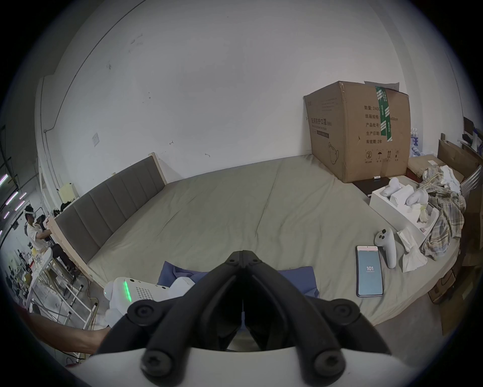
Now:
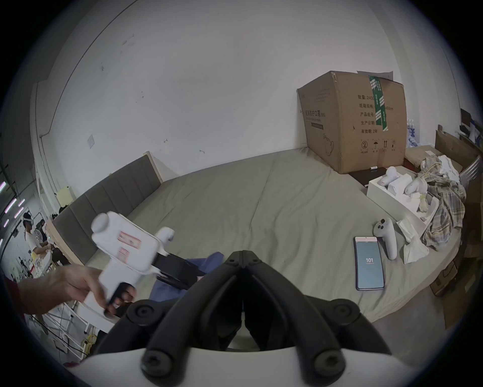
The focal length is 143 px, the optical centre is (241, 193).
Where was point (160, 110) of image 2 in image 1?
[166, 112]
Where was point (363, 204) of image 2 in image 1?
[366, 214]
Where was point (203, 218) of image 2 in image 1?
[209, 223]
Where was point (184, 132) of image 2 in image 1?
[190, 135]
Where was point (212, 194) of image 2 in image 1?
[218, 199]
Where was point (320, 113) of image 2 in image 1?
[326, 122]
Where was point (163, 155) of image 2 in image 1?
[168, 156]
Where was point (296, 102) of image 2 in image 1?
[302, 109]
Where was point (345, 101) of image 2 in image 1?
[351, 112]
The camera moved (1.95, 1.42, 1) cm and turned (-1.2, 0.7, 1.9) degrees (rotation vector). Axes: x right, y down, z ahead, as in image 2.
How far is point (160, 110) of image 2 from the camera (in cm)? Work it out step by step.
Match in image 1: (166, 112)
Lens distortion: too large to triangulate
Estimated depth ≈ 106.1 cm
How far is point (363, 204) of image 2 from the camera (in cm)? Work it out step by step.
Match in image 1: (366, 214)
Lens distortion: too large to triangulate
Estimated depth ≈ 39.0 cm
